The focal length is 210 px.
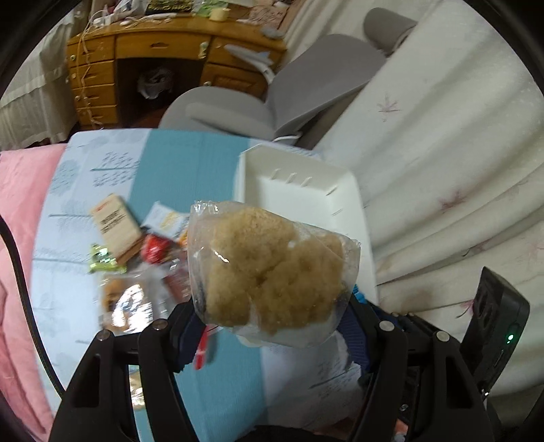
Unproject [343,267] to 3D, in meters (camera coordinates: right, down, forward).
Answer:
(0.034, 0.017, 0.093)

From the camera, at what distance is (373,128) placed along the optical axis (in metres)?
0.383

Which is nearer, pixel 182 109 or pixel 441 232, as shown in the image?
pixel 441 232

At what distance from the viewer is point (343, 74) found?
42.1cm

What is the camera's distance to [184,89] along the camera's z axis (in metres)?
1.217

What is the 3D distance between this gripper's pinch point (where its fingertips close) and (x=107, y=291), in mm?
246

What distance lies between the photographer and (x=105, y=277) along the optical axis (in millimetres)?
223

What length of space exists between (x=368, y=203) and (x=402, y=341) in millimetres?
406

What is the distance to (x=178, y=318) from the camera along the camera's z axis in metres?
0.080

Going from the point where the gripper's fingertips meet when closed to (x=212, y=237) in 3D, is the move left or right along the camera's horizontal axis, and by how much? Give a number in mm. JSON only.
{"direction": "left", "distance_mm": 25}

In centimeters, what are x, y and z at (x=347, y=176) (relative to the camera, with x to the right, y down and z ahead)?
(16.8, -12.0, 43.1)

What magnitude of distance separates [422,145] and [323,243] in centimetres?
37.7

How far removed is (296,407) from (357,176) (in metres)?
0.528

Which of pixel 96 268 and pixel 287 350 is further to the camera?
pixel 287 350

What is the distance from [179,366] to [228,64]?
112.2cm

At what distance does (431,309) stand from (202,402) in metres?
0.397

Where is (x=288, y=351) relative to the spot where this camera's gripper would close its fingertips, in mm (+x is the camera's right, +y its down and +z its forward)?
(30, 178, 195)

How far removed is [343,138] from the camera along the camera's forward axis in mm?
468

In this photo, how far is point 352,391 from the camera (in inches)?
13.16

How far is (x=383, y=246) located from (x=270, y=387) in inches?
13.68

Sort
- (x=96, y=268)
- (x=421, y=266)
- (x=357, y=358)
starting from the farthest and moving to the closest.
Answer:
(x=421, y=266) → (x=96, y=268) → (x=357, y=358)

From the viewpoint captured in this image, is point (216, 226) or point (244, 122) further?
point (244, 122)

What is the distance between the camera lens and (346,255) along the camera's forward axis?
95 millimetres

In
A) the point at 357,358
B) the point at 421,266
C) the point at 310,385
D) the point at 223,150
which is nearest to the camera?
the point at 357,358

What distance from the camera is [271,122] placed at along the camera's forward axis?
0.801 meters

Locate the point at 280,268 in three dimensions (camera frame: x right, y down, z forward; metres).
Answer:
(0.004, 0.016, 0.089)

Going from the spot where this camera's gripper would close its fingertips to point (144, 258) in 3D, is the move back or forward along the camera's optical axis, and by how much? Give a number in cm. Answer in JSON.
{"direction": "forward", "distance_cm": 14.0}
